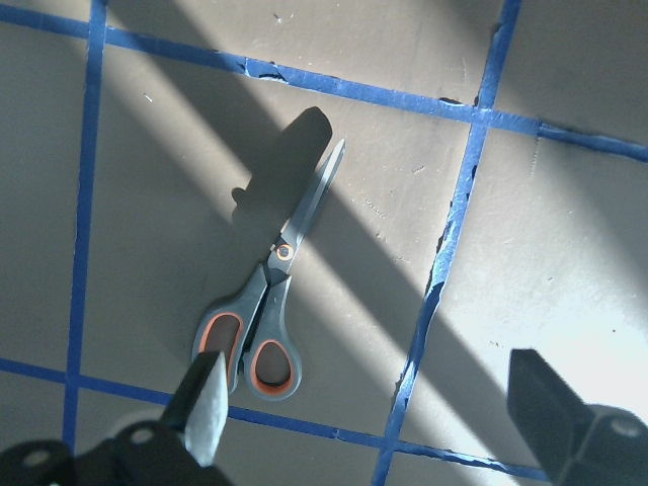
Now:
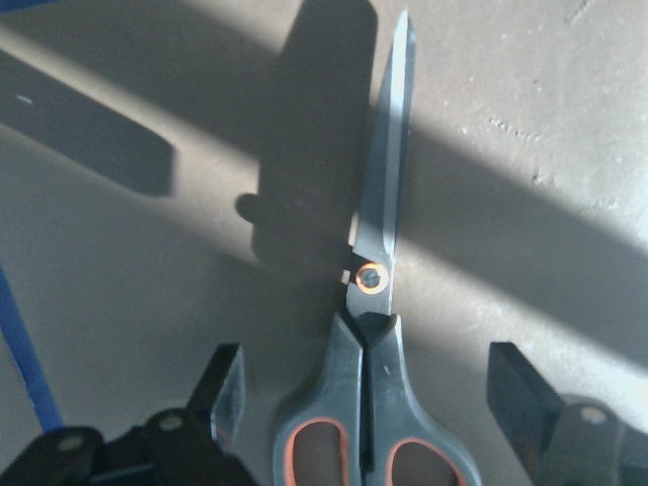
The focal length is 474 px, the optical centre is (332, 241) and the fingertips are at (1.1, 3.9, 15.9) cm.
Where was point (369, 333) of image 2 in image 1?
[273, 278]
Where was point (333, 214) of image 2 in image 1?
[278, 214]
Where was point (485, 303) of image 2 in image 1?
[335, 286]
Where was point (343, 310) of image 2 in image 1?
[265, 263]
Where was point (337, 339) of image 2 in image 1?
[256, 276]
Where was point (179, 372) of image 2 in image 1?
[167, 262]
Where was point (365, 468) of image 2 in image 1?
[245, 348]
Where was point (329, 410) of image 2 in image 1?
[238, 310]
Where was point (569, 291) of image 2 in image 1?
[376, 295]
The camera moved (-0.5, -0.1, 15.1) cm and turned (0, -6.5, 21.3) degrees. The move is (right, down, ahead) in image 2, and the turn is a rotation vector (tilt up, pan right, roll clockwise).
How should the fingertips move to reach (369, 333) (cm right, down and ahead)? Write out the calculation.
Same point in image 1: (273, 278)
Lens distortion: small
Without the rotation = (273, 278) rotated by (0, 6.5, -21.3) degrees = (343, 287)
Disparity in y = 287 − 333 = -46 px
Pixels from centre = 287 − 241 = 46 px
Depth = (focal length × move down − pixels from centre × move ahead) ÷ disparity = (474 × (-0.1) − 46 × 15.1) ÷ (-46) = (-47.4 − 694.6) ÷ (-46) = -742 ÷ (-46) = 16.1 cm
Right of the camera = (x − centre x) × depth ÷ focal length = (369 − 332) × 16.1 ÷ 474 = 1.3 cm
Down from the camera = (y − centre y) × depth ÷ focal length = (333 − 241) × 16.1 ÷ 474 = 3.1 cm
From the fingertips = (right, down, depth) − fingertips = (1.3, 3.1, 16.1) − (1.1, 3.9, 15.9) = (0.2, -0.8, 0.2) cm
Is that point where the fingertips would close? yes
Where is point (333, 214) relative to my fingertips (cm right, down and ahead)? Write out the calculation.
Same point in image 1: (278, 214)
Lens distortion: small
Without the rotation = (278, 214) rotated by (0, 6.5, -21.3) degrees = (325, 226)
Disparity in y = 226 − 214 = 12 px
Pixels from centre = 226 − 241 = -15 px
Depth = (focal length × move down − pixels from centre × move ahead) ÷ disparity = (474 × (-0.1) − (-15) × 15.1) ÷ 12 = (-47.4 − (-226.5)) ÷ 12 = 179.1 ÷ 12 = 14.9 cm
Right of the camera = (x − centre x) × depth ÷ focal length = (333 − 332) × 14.9 ÷ 474 = 0.0 cm
Down from the camera = (y − centre y) × depth ÷ focal length = (214 − 241) × 14.9 ÷ 474 = -0.8 cm
From the fingertips = (right, down, depth) − fingertips = (0.0, -0.8, 14.9) − (1.1, 3.9, 15.9) = (-1.1, -4.7, -1.0) cm
Is that point where the fingertips would close? no
